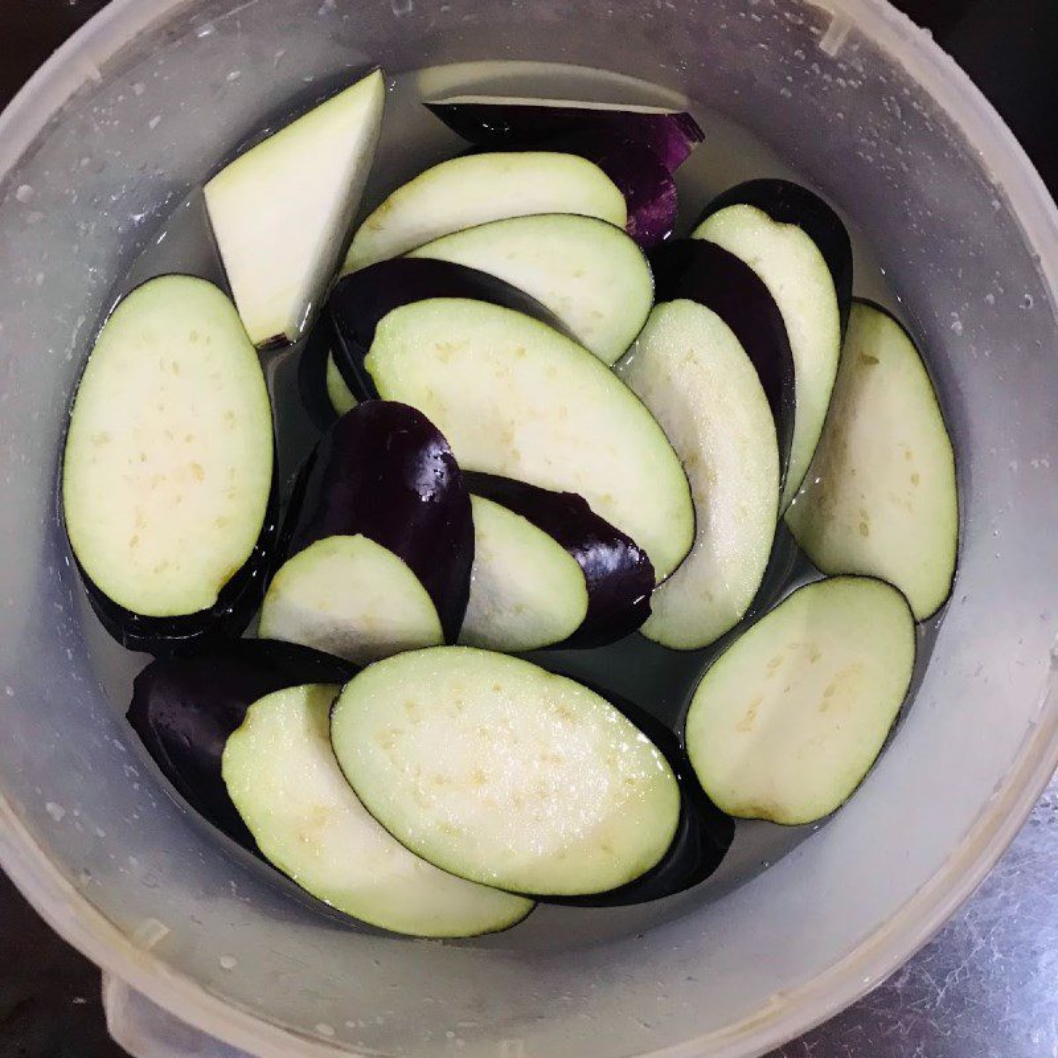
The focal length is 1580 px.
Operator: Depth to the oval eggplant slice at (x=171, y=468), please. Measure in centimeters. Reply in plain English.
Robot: It's roughly 39.2cm from the lens.
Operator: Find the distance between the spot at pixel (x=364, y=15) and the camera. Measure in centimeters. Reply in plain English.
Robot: About 41.3cm from the camera.
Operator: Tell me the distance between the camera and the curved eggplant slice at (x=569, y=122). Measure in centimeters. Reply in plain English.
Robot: The curved eggplant slice at (x=569, y=122) sits about 41.1cm away.
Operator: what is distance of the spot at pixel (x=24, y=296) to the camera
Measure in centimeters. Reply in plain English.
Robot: About 40.5cm.
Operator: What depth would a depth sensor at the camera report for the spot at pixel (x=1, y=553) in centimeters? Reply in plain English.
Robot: The camera is 40.9cm from the spot at pixel (x=1, y=553).
